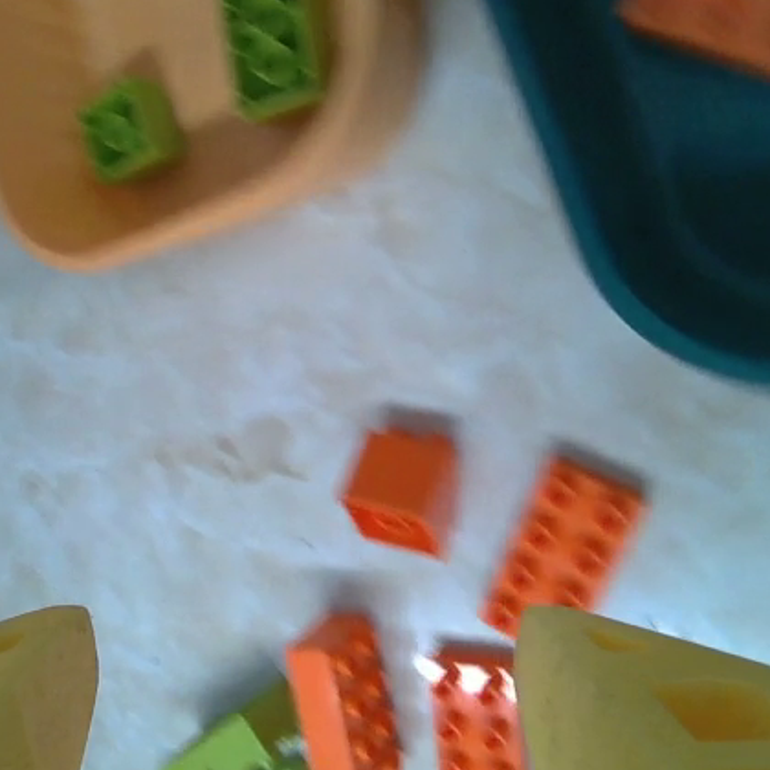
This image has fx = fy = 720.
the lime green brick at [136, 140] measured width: 1.5 inches
